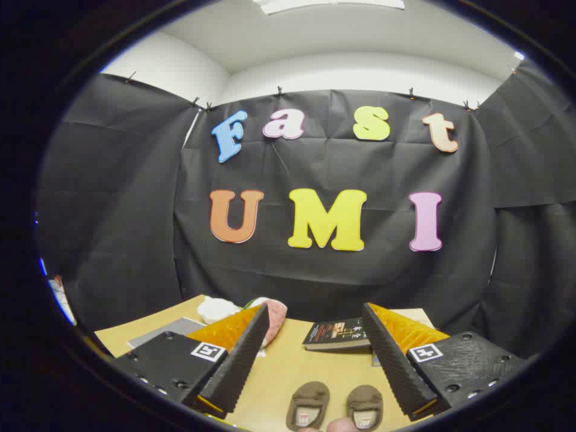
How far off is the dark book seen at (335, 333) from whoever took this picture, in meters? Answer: Approx. 0.519 m.
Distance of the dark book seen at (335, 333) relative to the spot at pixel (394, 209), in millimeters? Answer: Approx. 632 mm.
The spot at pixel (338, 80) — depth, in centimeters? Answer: Approx. 88.6 cm.
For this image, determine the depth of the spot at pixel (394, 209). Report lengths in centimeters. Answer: Approx. 75.4 cm.
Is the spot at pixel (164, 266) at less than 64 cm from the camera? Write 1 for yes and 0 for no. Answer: 0
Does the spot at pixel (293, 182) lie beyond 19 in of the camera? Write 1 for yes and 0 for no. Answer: 1
